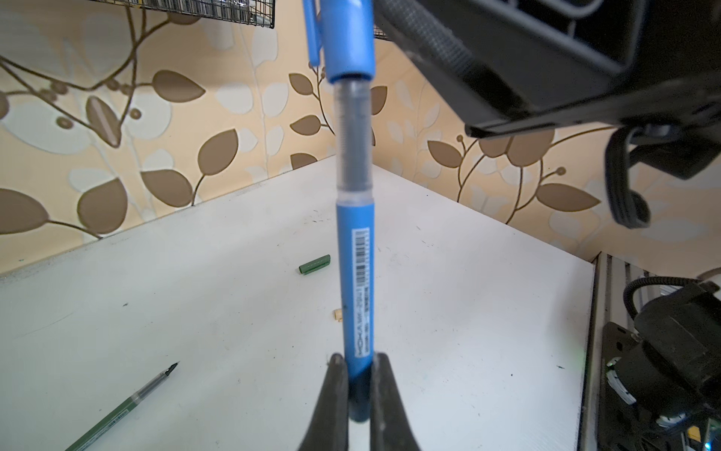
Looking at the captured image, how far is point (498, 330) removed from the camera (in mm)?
372

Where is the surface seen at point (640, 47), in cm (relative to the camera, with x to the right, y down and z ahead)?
(6.0, -3.5, 5.4)

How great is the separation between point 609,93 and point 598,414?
400 millimetres

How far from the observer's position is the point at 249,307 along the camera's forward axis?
1.211ft

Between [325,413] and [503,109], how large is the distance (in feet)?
0.34

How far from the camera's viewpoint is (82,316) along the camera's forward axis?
339 millimetres

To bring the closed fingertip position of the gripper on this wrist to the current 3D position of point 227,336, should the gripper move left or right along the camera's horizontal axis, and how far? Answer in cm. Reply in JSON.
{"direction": "left", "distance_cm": 17.5}

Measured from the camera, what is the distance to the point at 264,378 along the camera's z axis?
29.8 centimetres

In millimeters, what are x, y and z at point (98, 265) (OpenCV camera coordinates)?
(-422, 62, 405)

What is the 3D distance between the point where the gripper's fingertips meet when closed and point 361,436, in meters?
0.23

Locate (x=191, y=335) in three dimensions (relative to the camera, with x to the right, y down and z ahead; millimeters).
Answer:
(-222, 136, 330)

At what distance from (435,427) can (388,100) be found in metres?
0.73

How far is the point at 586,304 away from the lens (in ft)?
1.39

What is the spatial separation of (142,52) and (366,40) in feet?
1.82

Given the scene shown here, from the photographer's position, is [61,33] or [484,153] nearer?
[61,33]

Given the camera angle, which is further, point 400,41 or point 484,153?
point 484,153

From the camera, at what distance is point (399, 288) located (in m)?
0.42

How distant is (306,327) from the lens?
0.35 meters

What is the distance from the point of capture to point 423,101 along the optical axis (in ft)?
2.24

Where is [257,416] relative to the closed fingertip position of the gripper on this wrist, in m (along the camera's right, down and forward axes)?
(-0.110, 0.141, 0.175)

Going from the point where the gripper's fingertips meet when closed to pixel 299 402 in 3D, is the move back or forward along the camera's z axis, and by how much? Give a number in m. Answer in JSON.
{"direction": "forward", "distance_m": 0.189}

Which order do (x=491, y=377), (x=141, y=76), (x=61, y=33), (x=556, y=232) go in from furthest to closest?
1. (x=556, y=232)
2. (x=141, y=76)
3. (x=61, y=33)
4. (x=491, y=377)

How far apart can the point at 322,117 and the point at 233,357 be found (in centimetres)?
63.7

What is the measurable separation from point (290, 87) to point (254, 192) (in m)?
0.27

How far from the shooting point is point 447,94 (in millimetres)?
91

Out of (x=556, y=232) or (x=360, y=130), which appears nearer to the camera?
(x=360, y=130)

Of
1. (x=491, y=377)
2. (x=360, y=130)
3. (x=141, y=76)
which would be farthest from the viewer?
(x=141, y=76)
